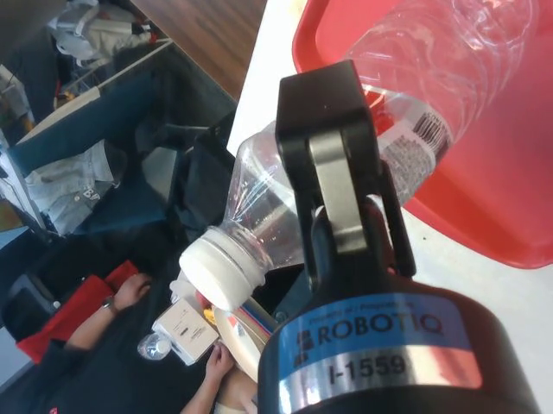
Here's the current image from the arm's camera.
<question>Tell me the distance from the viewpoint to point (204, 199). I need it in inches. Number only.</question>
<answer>64.7</answer>
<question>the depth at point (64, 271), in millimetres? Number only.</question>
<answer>2273</answer>
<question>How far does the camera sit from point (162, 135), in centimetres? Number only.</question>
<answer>258.3</answer>
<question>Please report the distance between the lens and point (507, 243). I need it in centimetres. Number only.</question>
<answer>40.9</answer>
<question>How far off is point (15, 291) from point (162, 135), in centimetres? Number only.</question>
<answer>95.6</answer>
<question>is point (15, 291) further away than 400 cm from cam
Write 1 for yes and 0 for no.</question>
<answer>0</answer>
